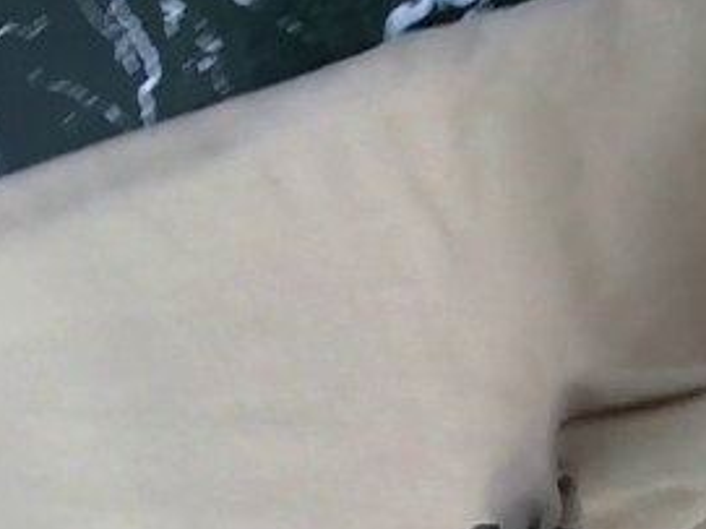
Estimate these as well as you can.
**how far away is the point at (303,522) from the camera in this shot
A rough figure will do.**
I'd estimate 23cm.

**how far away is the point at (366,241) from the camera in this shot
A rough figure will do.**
I'd estimate 20cm.

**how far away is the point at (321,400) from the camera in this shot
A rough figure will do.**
I'd estimate 22cm.

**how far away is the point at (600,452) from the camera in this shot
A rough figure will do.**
I'd estimate 17cm.

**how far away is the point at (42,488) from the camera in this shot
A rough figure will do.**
I'd estimate 28cm.

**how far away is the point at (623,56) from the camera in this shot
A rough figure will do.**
I'd estimate 16cm.

